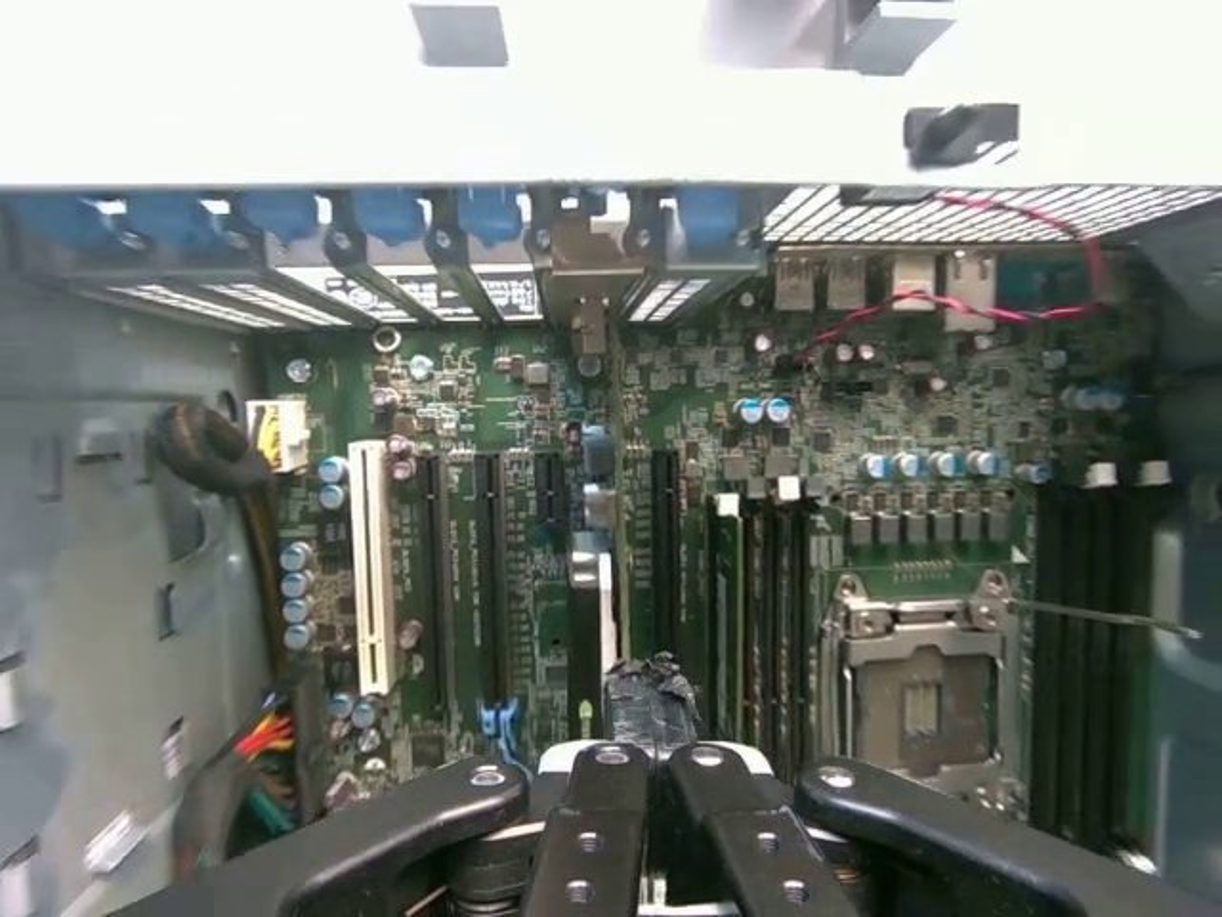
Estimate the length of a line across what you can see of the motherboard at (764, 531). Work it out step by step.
Actual span ≈ 27.4 cm
Opposite edges: (279, 526), (1035, 534)
Span in the image = √((1035 − 279)² + (534 − 526)²) = 756 px
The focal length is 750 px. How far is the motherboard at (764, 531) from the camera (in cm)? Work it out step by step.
Depth = focal length × actual span / span in the image = 750 × 27.4 / 756 = 27.2 cm
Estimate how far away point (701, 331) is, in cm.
26.5
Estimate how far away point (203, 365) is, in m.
0.23
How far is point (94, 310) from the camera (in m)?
0.17
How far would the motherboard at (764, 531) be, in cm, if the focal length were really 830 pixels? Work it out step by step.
Depth = focal length × actual span / span in the image = 830 × 27.4 / 756 = 30.1 cm
